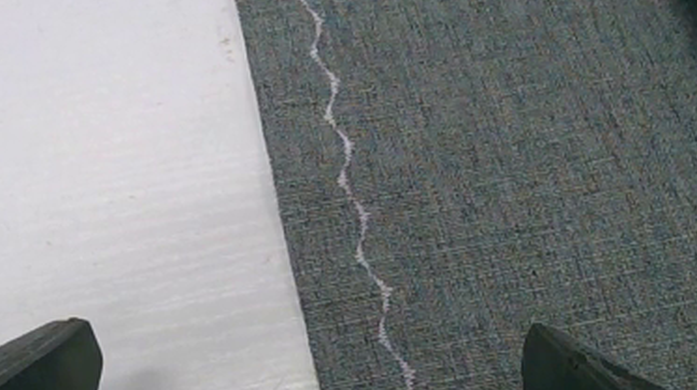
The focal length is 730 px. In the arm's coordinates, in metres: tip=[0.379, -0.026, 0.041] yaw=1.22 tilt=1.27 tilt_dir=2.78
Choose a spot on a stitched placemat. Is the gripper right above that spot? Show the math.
Stitched placemat: at (514, 131)
Where the gripper would land: (310, 371)
Gap right in the picture ≈ 0.056 m
Gap up in the picture ≈ 0.068 m
Picture right, in the arm's axes = (cos(yaw), sin(yaw)) = (cos(1.22), sin(1.22)) = (0.344, 0.939)
Picture up, in the arm's axes = (-sin(yaw), cos(yaw)) = (-0.939, 0.344)
Move = gap right * picture right + gap up * picture up = 0.056 * (0.344, 0.939) + 0.068 * (-0.939, 0.344) = (-0.045, 0.076) m
Target = tip + move = (0.379, -0.026) + (-0.045, 0.076) = (0.334, 0.050) m
Length of the move = sqrt((-0.045)^2 + 0.076^2) = 0.088 m
Lined up (within 0.02 m)? 0.088 >= 0.02, so no
